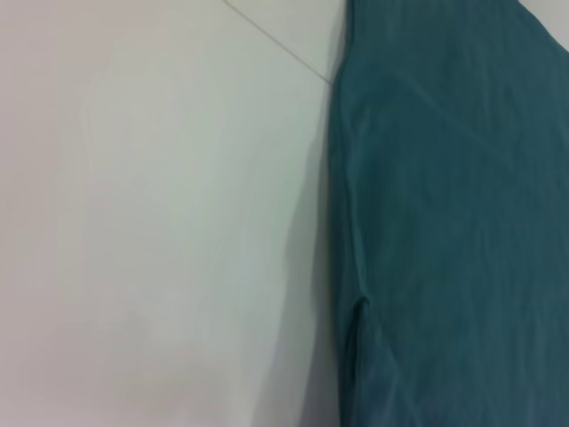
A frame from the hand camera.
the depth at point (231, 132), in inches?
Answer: Looks like 10.0 inches.
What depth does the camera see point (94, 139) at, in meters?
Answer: 0.208 meters from the camera.
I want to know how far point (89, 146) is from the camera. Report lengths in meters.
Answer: It's roughly 0.206 meters from the lens.
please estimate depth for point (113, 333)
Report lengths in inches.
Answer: Around 7.3 inches.
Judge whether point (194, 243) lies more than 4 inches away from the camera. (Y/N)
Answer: Y
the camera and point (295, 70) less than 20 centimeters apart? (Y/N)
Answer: N
